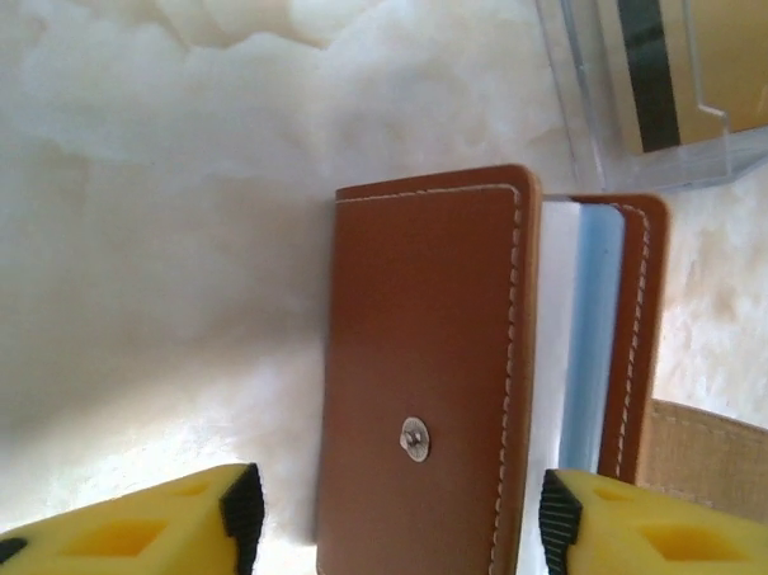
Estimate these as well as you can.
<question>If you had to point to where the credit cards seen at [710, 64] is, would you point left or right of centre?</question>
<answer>right</answer>
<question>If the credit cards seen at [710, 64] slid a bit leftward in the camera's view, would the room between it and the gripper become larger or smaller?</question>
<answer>smaller</answer>
